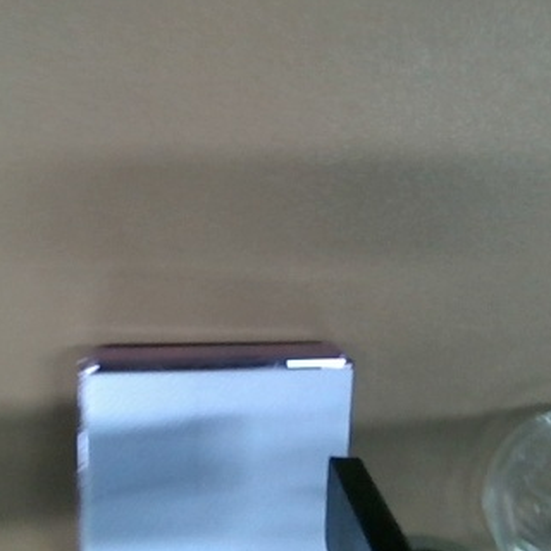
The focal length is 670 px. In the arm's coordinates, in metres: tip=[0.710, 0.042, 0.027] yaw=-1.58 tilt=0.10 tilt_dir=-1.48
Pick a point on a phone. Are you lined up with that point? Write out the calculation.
Phone: at (205, 441)
Going straight down, the gripper lands at: (134, 443)
Error right in the image: about 0.019 m
Error up in the image: about 0.000 m
Image right, in the arm's axes = (cos(yaw), sin(yaw)) = (cos(-1.58), sin(-1.58)) = (-0.009, -1.000)
Image up, in the arm's axes = (-sin(yaw), cos(yaw)) = (1.000, -0.009)
Move = error right * image right + error up * image up = 0.019 * (-0.009, -1.000) + 0.000 * (1.000, -0.009) = (0.000, -0.019) m
New position = tip + move = (0.710, 0.042) + (0.000, -0.019) = (0.710, 0.023) m
Length of the move = sqrt(0.000^2 + (-0.019)^2) = 0.019 m
Lined up (within 0.02 m)? 0.019 < 0.02, so yes
